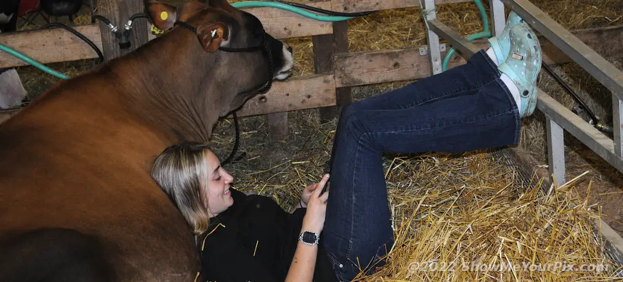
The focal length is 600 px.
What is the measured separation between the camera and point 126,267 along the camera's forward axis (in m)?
2.54

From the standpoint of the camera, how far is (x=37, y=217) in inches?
95.6

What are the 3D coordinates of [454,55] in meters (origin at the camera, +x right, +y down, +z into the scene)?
(1.14, -0.68, 4.75)

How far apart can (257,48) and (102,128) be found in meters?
1.32

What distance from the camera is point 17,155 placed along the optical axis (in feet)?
8.89

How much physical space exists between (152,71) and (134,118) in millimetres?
450

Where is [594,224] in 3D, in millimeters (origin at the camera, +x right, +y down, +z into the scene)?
(1367, 400, 2881)

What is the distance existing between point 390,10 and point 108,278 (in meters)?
4.59

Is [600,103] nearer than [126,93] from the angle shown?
No

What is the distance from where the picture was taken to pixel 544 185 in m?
3.25

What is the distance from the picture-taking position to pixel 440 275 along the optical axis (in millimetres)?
2826

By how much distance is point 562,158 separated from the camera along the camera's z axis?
307 cm

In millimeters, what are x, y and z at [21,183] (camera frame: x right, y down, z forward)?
(-1244, 182, 2557)

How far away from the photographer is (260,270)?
115 inches

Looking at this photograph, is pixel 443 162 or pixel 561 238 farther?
pixel 443 162

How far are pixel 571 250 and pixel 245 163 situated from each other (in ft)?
9.06

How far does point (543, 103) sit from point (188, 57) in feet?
7.04

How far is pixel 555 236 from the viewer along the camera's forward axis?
111 inches

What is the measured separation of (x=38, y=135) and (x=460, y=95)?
2.10 metres

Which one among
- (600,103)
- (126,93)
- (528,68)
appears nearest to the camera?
(528,68)

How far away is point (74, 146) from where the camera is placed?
9.45ft

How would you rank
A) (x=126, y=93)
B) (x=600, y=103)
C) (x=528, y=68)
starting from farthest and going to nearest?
1. (x=600, y=103)
2. (x=126, y=93)
3. (x=528, y=68)

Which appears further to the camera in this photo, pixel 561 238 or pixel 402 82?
pixel 402 82
